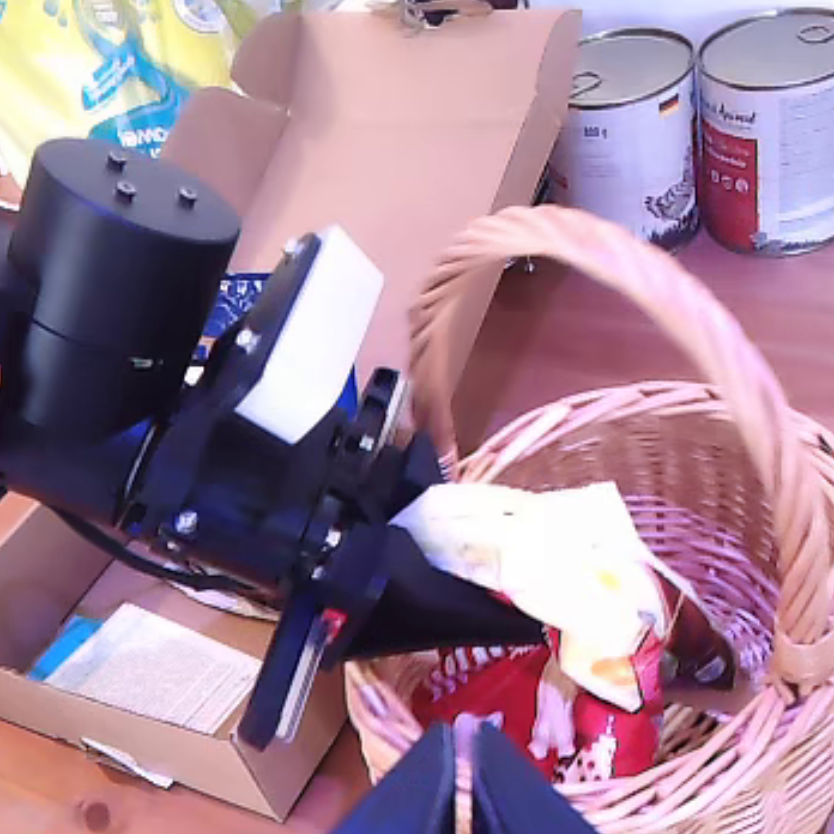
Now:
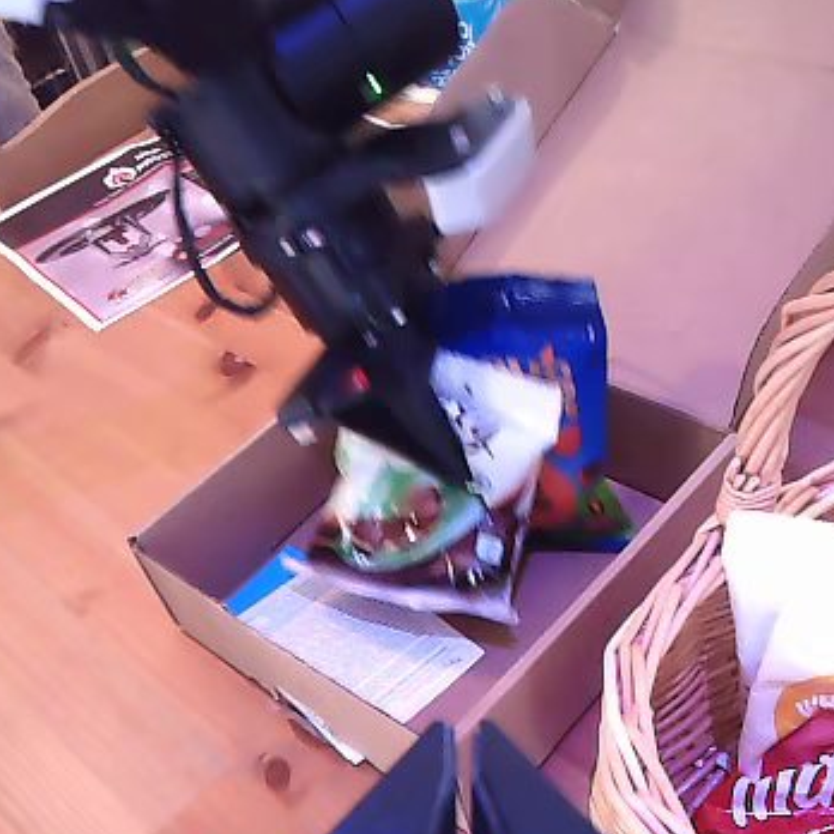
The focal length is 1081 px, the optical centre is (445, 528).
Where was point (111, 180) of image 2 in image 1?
out of view
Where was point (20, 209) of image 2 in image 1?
out of view
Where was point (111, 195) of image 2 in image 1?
out of view
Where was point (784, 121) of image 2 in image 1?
[435, 170]
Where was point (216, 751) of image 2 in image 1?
[37, 811]
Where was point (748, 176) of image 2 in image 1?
[415, 220]
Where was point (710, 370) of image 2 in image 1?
hidden
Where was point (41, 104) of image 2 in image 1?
out of view
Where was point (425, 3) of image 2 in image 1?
moved
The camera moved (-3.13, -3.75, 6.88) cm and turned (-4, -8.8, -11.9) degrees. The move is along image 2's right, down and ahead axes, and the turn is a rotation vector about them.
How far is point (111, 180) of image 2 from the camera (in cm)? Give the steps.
Same point in image 1: out of view, so can't triangulate
Estimated depth ≈ 90.4 cm
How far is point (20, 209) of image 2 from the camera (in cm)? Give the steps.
Same point in image 1: out of view, so can't triangulate
Estimated depth ≈ 89.6 cm
